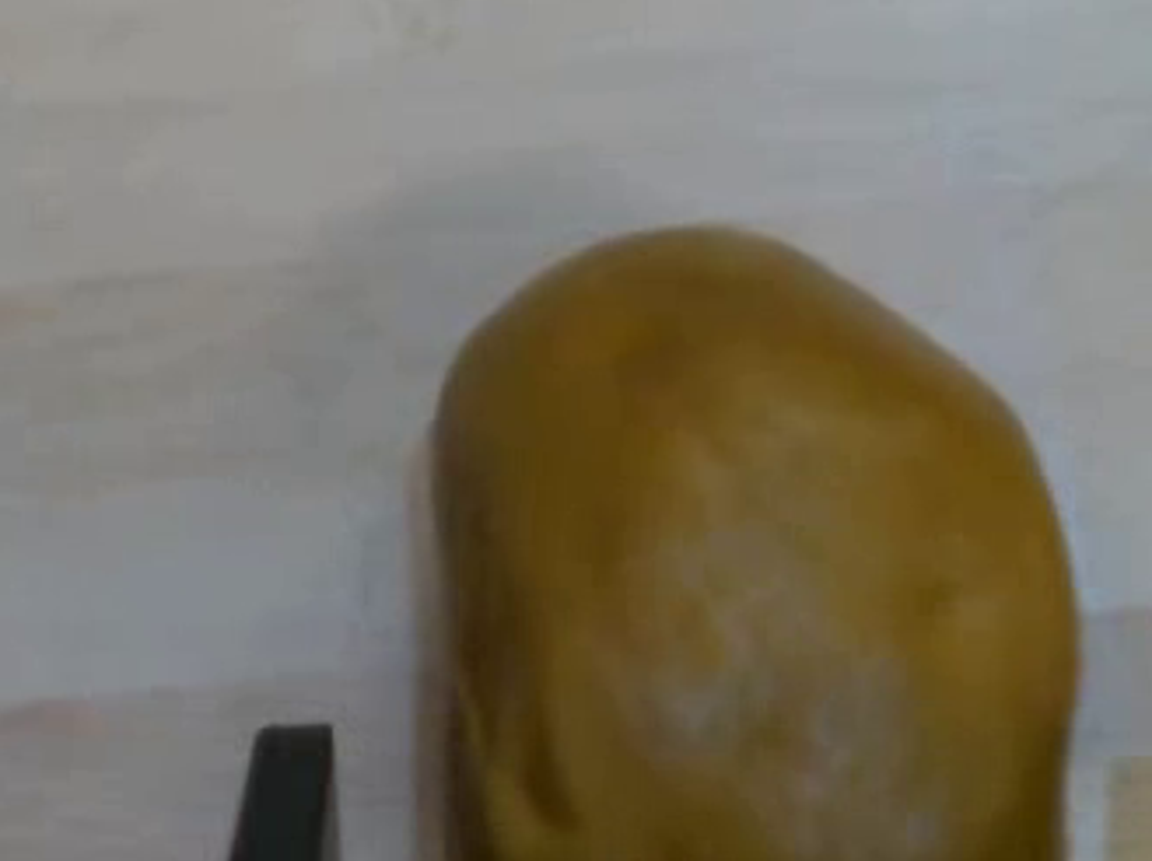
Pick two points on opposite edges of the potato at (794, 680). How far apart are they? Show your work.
Real size ≈ 5.8 cm
Endpoints: (439, 680), (1080, 680)
Size in pixels = 1080 − 439 = 641 px
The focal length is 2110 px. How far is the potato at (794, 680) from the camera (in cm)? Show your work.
Distance from the camera = focal length × real size / size in pixels = 2110 × 5.8 / 641 = 19.1 cm
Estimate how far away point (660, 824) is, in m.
0.179
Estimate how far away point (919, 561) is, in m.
0.184
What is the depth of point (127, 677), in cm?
23.9
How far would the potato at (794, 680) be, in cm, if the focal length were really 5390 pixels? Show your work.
Distance from the camera = focal length × real size / size in pixels = 5390 × 5.8 / 641 = 48.8 cm
